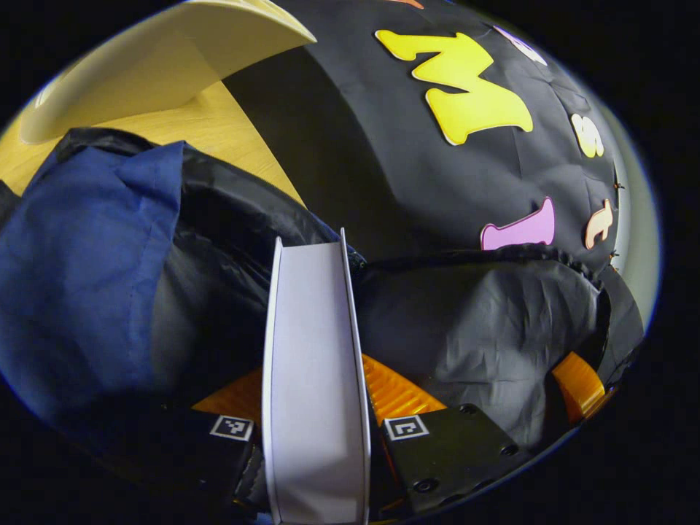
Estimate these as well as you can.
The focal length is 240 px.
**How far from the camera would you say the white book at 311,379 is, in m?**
0.088m

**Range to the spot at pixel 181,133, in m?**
0.157m

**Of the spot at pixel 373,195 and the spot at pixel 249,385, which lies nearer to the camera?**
the spot at pixel 249,385

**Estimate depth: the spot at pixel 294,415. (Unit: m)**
0.074m

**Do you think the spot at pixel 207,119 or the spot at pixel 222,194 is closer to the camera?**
the spot at pixel 222,194

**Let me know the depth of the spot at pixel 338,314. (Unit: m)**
0.114m

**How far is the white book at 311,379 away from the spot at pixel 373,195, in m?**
0.421m

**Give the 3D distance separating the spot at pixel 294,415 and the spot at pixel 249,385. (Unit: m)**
0.033m

